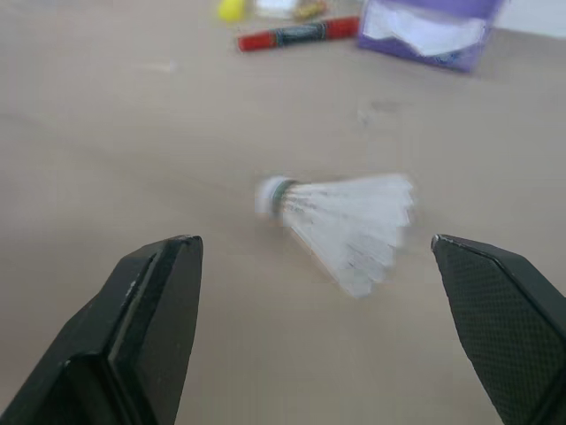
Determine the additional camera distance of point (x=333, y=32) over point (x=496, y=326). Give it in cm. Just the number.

28.0

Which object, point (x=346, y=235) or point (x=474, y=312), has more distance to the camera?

point (x=346, y=235)

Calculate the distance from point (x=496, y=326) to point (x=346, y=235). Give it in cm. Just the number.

8.9

